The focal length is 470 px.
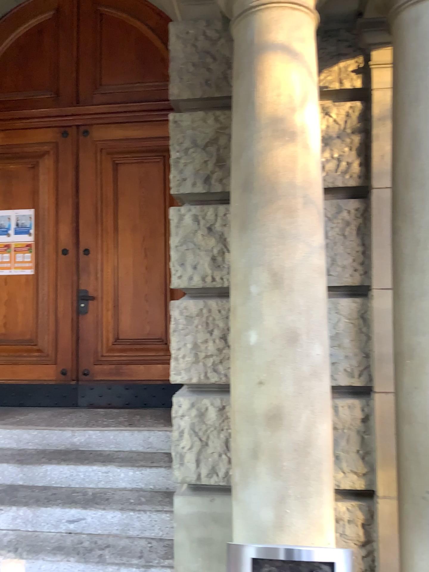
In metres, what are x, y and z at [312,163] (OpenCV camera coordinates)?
(0.40, -0.47, 1.92)

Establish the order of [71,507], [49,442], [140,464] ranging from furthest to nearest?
[49,442] → [140,464] → [71,507]

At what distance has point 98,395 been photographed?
4203 millimetres

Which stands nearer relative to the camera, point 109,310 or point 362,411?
point 362,411

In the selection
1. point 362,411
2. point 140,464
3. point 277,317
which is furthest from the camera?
point 140,464

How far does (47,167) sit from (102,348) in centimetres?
177

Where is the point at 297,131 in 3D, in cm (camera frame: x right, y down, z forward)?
(33, -59, 189)

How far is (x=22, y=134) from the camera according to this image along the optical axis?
4.48 meters

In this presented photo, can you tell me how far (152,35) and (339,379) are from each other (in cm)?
361

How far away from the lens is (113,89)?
4.38 m

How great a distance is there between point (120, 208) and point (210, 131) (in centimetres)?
195

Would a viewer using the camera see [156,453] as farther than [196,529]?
Yes

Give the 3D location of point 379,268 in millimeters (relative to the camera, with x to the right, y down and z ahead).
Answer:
(832, -58, 2373)

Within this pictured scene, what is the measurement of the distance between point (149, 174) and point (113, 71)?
104 cm

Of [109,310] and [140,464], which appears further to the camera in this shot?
[109,310]

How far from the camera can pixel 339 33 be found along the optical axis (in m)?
2.49

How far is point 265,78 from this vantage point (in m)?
1.88

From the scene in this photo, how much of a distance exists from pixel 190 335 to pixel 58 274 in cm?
230

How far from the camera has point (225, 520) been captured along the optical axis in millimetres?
2453

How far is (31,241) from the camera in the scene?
4422mm

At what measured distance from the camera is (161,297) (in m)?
4.22

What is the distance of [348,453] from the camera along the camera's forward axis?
2385 millimetres

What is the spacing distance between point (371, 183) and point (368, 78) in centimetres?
54
